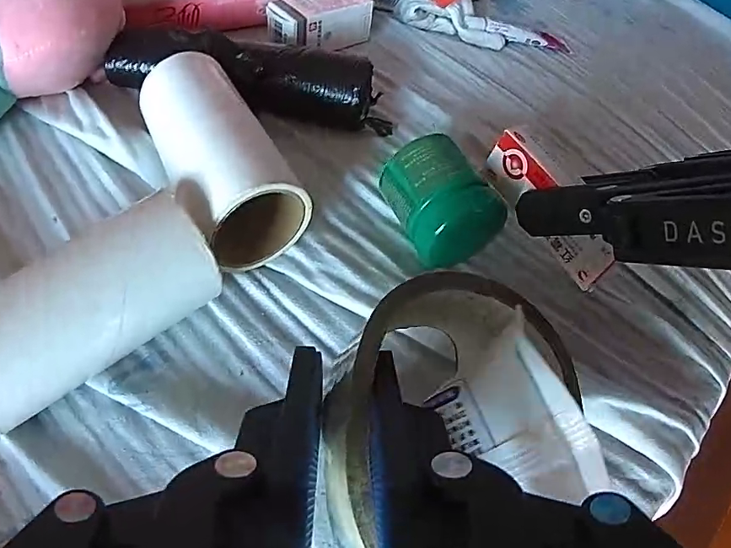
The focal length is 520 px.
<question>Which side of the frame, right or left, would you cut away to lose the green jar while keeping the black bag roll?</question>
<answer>right</answer>
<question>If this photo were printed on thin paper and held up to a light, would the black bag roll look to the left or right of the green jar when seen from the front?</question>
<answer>left</answer>
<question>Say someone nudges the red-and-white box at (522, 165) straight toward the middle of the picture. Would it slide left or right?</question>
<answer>left</answer>
